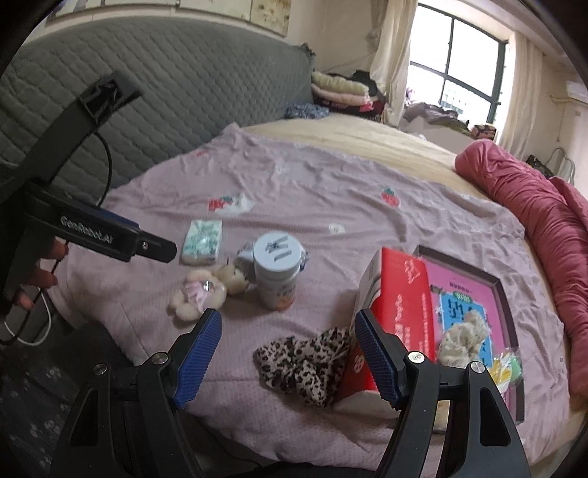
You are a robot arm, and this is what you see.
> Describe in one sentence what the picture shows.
A black gripper reaches over a bed with assorted items on it, including a red box, a pale cylindrical container and some soft-looking objects, with a window and curtains behind.
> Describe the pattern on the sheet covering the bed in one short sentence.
The pale sheet has small printed motifs scattered across it.
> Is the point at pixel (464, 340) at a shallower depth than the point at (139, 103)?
Yes.
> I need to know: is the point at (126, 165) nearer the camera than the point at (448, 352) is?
No.
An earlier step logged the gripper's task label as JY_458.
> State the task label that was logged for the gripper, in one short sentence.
The logged task label was JY_458.
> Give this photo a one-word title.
Bedroom
